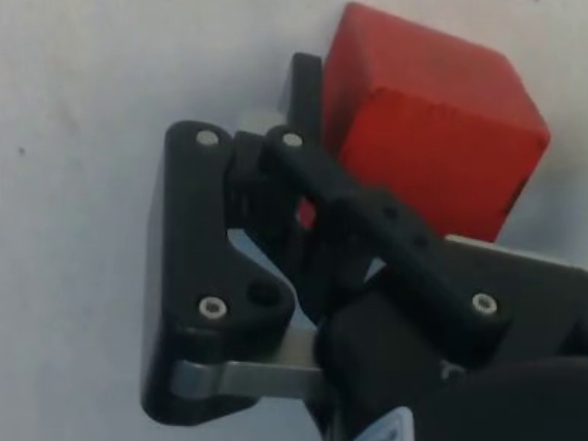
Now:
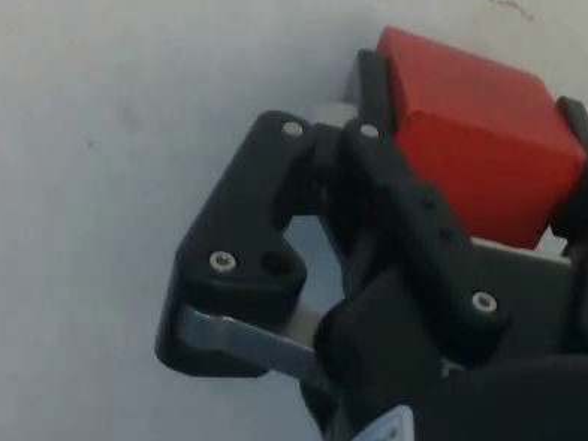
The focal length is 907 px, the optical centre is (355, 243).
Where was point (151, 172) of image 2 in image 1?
[97, 184]
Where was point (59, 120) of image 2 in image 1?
out of view
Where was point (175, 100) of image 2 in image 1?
[121, 101]
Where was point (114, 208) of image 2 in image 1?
[55, 225]
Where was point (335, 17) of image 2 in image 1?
[308, 0]
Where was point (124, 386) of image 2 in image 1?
[77, 422]
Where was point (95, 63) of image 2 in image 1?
[23, 58]
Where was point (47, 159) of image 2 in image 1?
out of view
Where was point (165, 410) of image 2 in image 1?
out of view
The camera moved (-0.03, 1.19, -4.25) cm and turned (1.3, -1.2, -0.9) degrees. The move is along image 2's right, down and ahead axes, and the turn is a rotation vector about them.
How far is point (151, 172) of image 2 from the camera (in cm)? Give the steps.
Same point in image 1: (97, 184)
Lens distortion: small
With the camera's turn undone = (97, 184) rotated by (-1.3, 1.2, 0.9) degrees = (119, 201)
Shift in x = 119 - 151 = -32 px
Pixels from centre = 119 - 355 = -236 px
Depth = (focal length × move right - pixels from centre × move ahead) / shift = (907 × (-0.03) - (-236) × (-4.25)) / (-32) = (-27.21 - 1003) / (-32) = -1030.21 / (-32) = 32.2 cm
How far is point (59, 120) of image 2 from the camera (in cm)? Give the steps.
Same point in image 1: out of view, so can't triangulate
Estimated depth ≈ 30.4 cm
